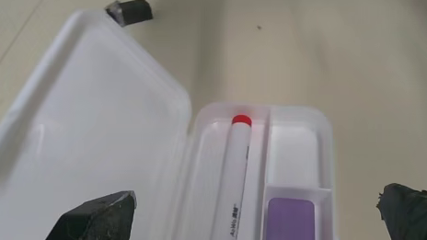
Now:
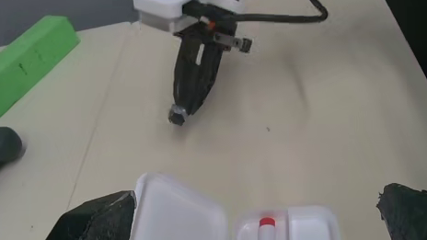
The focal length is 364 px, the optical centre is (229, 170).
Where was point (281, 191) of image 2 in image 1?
[264, 90]
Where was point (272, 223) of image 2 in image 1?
[248, 123]
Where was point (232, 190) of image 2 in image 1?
[203, 82]
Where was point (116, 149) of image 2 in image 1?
[65, 22]
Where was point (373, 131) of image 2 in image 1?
[385, 42]
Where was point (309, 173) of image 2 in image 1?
[302, 75]
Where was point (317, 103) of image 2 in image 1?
[322, 4]
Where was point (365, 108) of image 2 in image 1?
[379, 18]
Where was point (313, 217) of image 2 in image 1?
[300, 123]
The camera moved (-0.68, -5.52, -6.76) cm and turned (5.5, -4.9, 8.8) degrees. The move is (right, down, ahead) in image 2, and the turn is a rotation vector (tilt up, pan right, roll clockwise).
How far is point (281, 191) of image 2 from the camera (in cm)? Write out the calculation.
In image 1: (264, 90)
Lens distortion: small
Without the rotation = (264, 90) rotated by (-5.5, 4.9, -8.8) degrees = (285, 118)
Disparity in y = 118 - 191 = -73 px
Pixels from centre = 118 - 170 = -52 px
Depth = (focal length * move down - pixels from centre * move ahead) / disparity = (364 * (-5.52) - (-52) * (-6.76)) / (-73) = (-2009.28 - 351.52) / (-73) = -2360.8 / (-73) = 32.3 cm
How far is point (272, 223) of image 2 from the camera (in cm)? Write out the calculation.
In image 1: (248, 123)
Lens distortion: small
Without the rotation = (248, 123) rotated by (-5.5, 4.9, -8.8) degrees = (274, 153)
Disparity in y = 153 - 223 = -70 px
Pixels from centre = 153 - 170 = -17 px
Depth = (focal length * move down - pixels from centre * move ahead) / disparity = (364 * (-5.52) - (-17) * (-6.76)) / (-70) = (-2009.28 - 114.92) / (-70) = -2124.2 / (-70) = 30.3 cm
